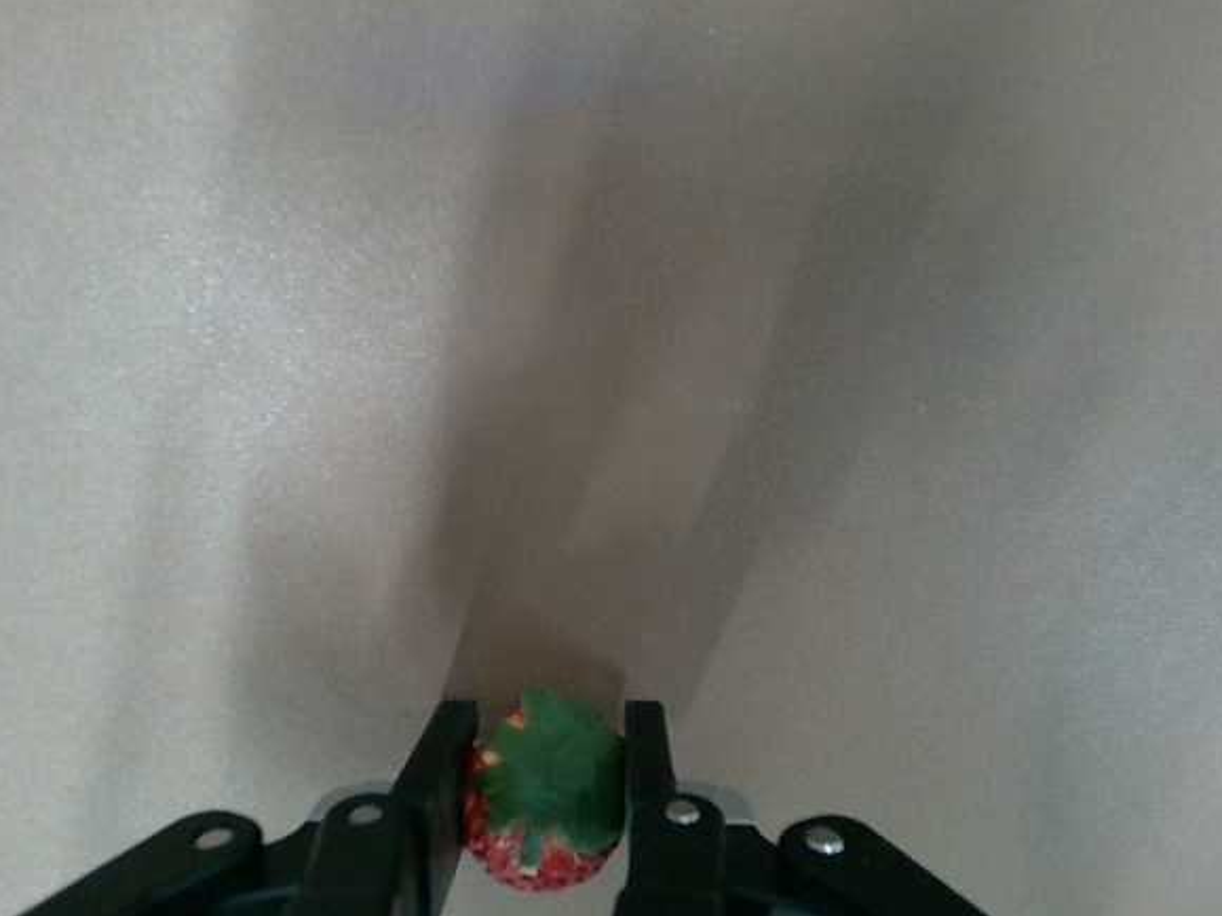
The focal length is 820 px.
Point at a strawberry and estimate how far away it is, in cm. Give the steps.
Pixel: (543, 790)
Opposite edges: (545, 689), (545, 889)
Size in the image = 889 - 689 = 200 px
Actual size ~ 3.2 cm
Depth = focal length * actual size / size in the image = 820 * 3.2 / 200 = 13.1 cm
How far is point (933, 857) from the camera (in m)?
0.178
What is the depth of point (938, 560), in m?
0.157
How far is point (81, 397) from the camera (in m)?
0.128
